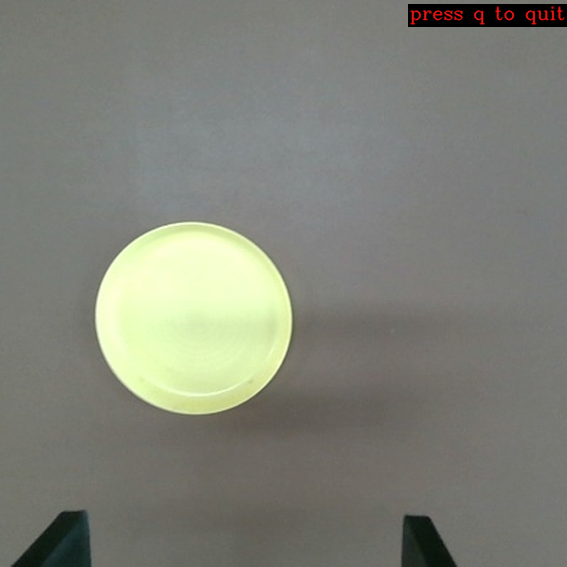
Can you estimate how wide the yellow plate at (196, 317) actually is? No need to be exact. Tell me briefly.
Probably around 0.19 m.
